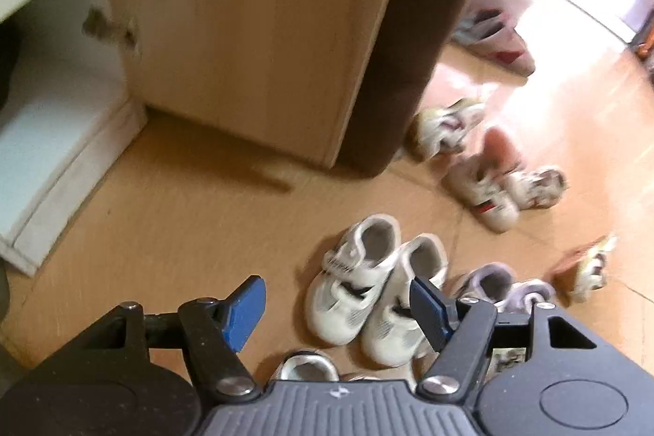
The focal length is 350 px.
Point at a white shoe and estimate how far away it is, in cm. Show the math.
Location: (345, 291)
Opposite edges: (321, 339), (381, 214)
Size in pixels = √((381 − 321)² + (339 − 214)²) = 139 px
Actual size ≈ 15.0 cm
Distance = focal length × actual size / size in pixels = 350 × 15.0 / 139 = 37.8 cm
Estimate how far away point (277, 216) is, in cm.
44.4
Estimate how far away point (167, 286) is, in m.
0.368
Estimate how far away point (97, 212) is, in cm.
39.1
